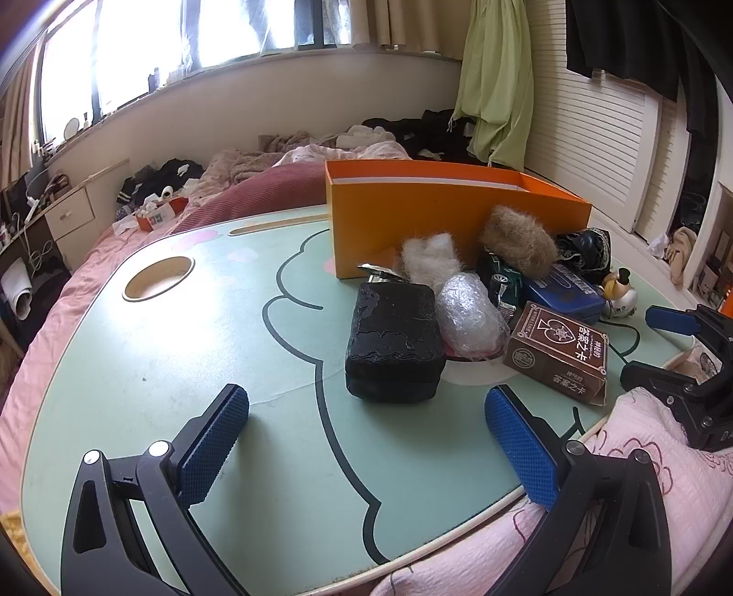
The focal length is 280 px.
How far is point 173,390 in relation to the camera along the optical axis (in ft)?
0.381

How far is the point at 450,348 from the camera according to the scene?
0.133 metres

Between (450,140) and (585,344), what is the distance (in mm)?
1223

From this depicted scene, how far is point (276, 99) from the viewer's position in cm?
99.0

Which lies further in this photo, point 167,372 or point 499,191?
point 499,191

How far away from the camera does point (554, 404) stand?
107 millimetres

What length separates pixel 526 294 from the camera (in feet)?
0.511

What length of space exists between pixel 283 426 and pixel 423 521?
0.218 feet

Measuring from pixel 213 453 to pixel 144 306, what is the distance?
0.548ft

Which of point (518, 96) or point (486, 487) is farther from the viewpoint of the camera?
point (518, 96)

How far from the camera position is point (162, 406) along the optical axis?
0.107 m

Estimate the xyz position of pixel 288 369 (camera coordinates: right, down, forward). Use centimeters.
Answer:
(-3.7, 3.0, 13.1)

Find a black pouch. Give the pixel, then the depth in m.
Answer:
[394,341], 0.105 m

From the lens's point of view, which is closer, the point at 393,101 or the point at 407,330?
the point at 407,330

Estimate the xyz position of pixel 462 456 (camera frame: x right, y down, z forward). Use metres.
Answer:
(0.038, 0.057, 0.094)

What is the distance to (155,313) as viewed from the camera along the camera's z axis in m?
0.167

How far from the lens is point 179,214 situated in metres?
0.858

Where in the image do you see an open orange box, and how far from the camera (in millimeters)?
(412,224), 173 millimeters

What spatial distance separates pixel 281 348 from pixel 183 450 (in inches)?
3.30

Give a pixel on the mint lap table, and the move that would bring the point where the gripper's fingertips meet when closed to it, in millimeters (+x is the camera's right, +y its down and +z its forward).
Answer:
(183, 348), offset (-107, -11, 10)

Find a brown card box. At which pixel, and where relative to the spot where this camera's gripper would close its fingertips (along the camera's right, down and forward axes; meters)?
(556, 353), offset (0.090, -0.014, -0.021)
